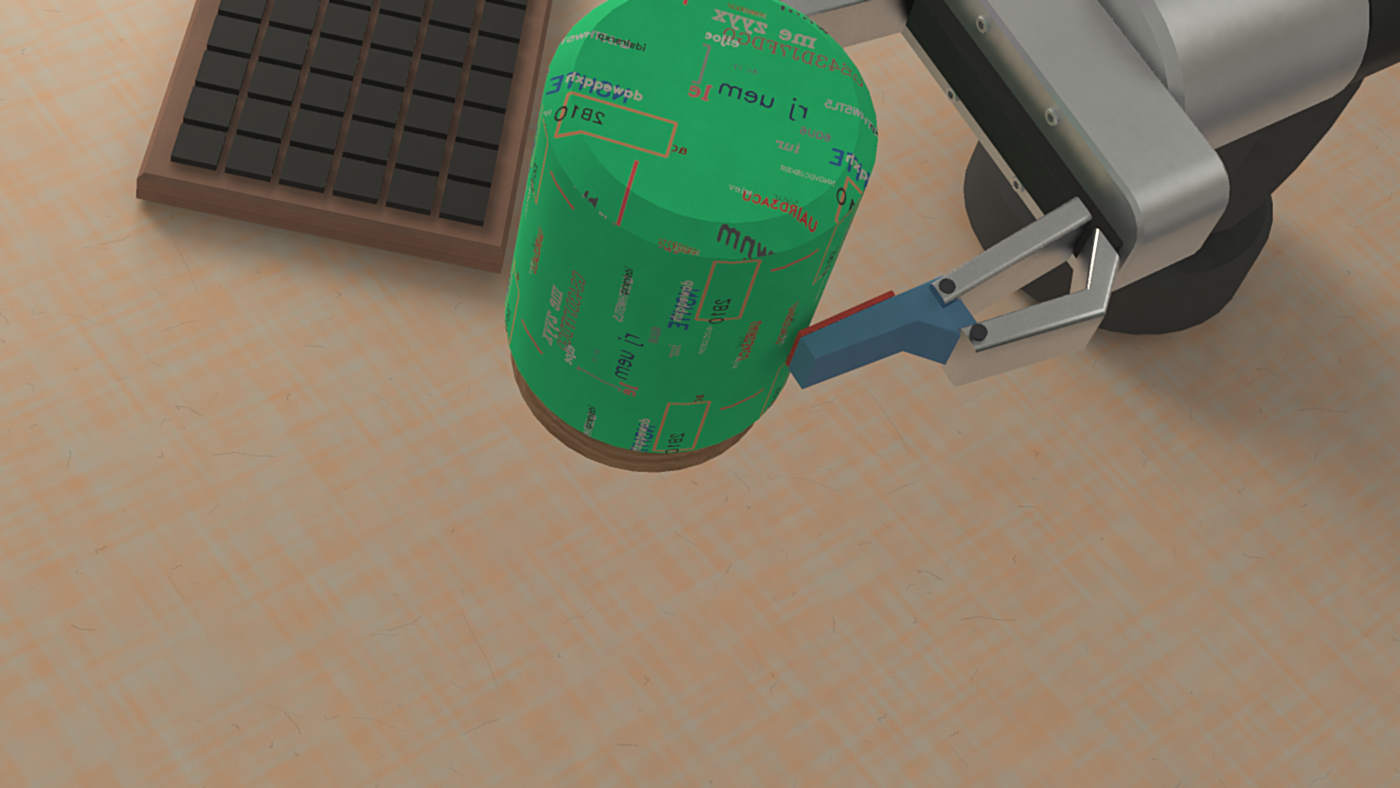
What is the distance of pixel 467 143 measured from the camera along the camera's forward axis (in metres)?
0.84

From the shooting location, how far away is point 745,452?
31.37 inches

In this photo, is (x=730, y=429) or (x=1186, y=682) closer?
(x=730, y=429)

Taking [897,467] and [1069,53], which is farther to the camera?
[897,467]

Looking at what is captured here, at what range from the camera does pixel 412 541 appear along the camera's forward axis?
0.75m

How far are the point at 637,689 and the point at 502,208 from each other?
192 millimetres

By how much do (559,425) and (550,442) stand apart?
6.12 inches

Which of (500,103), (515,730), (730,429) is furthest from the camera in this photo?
(500,103)

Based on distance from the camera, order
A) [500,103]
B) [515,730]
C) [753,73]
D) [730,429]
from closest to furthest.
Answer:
[753,73] → [730,429] → [515,730] → [500,103]

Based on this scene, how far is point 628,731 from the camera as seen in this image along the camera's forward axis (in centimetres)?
72.0

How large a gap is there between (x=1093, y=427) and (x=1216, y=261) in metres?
0.08

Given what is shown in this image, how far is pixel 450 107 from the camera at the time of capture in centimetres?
84.3

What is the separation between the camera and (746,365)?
0.58 metres

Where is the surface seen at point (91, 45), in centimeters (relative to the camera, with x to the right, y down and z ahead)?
(-22.4, -12.8, 84.6)

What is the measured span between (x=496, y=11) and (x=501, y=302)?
0.429ft

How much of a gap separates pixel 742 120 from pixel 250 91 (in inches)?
13.12

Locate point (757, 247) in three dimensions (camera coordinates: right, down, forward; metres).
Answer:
(0.013, -0.034, 0.533)

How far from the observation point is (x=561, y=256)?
0.56 m

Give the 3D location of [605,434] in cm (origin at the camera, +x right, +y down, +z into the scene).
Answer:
(-2.5, 1.1, 61.1)

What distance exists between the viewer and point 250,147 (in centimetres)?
81.0

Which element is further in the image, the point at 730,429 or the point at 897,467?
the point at 897,467

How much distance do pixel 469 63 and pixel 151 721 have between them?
0.29 meters

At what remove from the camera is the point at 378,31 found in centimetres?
85.8
